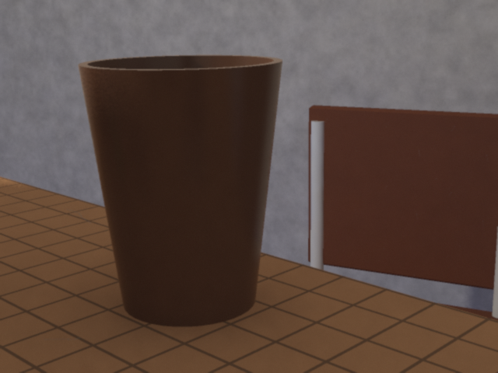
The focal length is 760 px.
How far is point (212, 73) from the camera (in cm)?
22.9
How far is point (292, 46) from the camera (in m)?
2.307
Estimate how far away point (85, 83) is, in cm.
24.6
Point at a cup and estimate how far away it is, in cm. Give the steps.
Location: (184, 179)
Edges: (102, 191), (267, 191)
Span in the image = 267 - 102 = 165 px
Actual span ≈ 5.6 cm
Distance from the camera = focal length · actual span / span in the image = 760 · 5.6 / 165 = 25.8 cm
